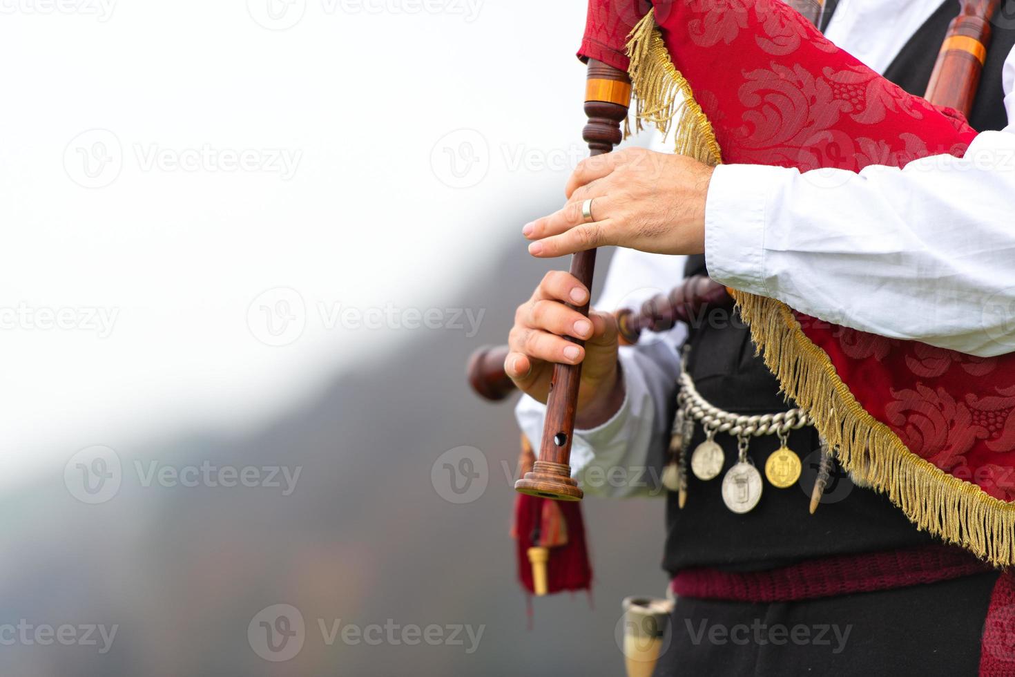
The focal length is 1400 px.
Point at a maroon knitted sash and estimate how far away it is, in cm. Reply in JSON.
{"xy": [833, 575], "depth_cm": 114.1}
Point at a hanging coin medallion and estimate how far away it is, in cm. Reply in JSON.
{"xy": [742, 483], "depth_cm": 120.9}
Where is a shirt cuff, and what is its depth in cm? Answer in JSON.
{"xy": [739, 224], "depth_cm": 101.8}
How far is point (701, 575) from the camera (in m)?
1.257
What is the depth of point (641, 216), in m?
1.035
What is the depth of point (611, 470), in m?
1.361
